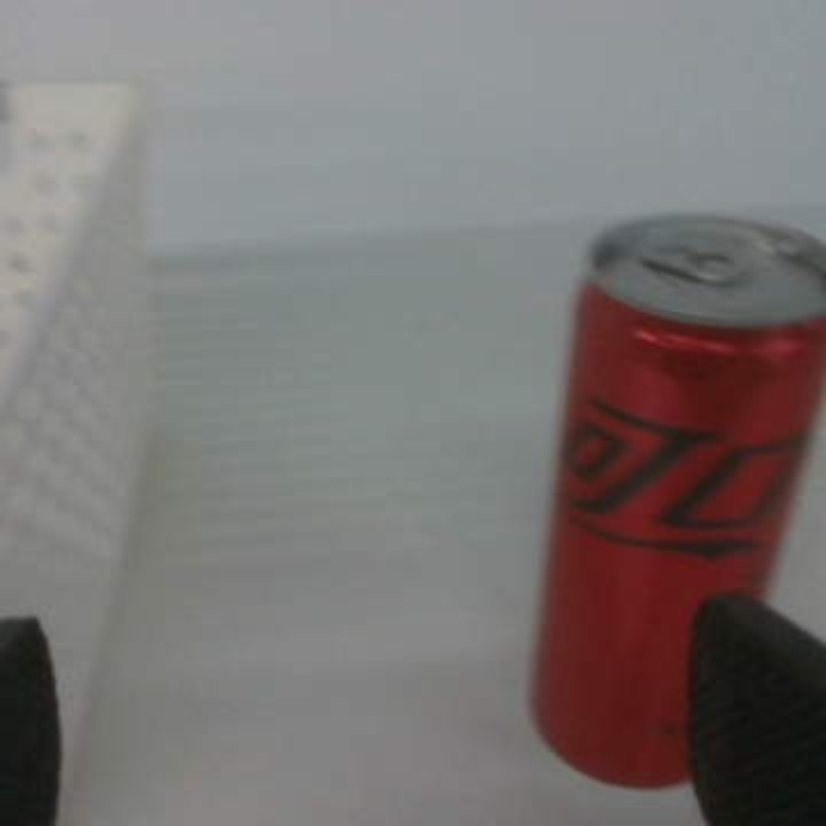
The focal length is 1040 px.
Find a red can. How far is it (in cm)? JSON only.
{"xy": [687, 496], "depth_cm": 22.7}
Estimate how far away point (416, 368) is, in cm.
50.2
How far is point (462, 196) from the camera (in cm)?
64.2
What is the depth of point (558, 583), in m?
0.268
